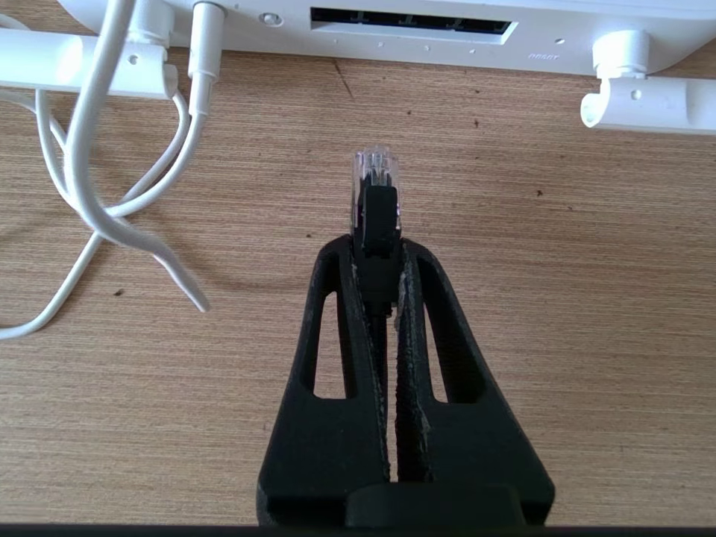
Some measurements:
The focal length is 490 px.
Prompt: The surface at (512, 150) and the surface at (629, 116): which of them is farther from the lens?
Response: surface at (512, 150)

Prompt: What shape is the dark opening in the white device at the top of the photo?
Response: It is a long, narrow rectangle.

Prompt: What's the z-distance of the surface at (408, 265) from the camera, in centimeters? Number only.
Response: 11.3

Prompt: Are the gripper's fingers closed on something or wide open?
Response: Closed on something

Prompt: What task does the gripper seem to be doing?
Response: Plugging a network cable into a router

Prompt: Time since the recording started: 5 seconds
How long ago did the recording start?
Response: The recording started 5 seconds ago.

